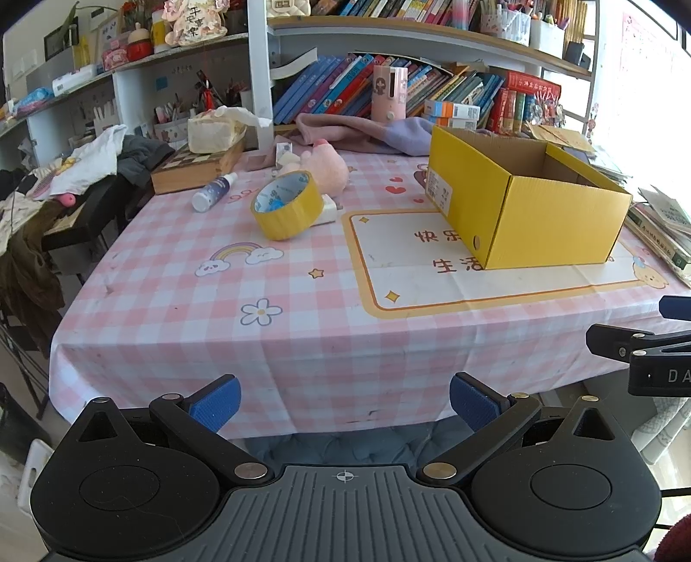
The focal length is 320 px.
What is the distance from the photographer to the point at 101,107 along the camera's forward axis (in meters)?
0.635

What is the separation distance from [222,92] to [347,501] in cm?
103.0

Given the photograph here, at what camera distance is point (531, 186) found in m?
0.272

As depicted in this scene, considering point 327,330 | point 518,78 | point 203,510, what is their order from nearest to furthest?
point 203,510 < point 327,330 < point 518,78

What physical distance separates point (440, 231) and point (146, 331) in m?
0.374

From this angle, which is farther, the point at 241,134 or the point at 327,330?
the point at 241,134

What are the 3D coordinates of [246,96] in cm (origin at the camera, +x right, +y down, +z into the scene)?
(-25.3, -50.7, 66.6)

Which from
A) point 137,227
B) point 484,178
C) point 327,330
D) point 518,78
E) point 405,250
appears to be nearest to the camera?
point 327,330

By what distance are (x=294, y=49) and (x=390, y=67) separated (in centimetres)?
37.1

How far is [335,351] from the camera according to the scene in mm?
287

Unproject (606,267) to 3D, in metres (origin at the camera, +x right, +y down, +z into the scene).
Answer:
(0.389, -0.046, 0.368)

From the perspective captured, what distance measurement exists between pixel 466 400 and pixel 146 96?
1.120 meters

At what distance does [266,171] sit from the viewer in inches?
22.83

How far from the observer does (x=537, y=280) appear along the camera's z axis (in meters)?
0.339

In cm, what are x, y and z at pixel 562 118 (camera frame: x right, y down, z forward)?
(67.0, -56.0, 71.9)

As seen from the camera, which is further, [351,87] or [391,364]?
[351,87]

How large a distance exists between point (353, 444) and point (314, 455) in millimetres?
115

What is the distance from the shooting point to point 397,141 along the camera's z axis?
62.9 cm

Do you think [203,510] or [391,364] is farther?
[391,364]

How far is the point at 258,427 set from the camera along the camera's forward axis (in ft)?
1.254

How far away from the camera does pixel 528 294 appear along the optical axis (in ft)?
1.055

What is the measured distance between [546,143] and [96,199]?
882 millimetres

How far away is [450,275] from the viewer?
1.126ft
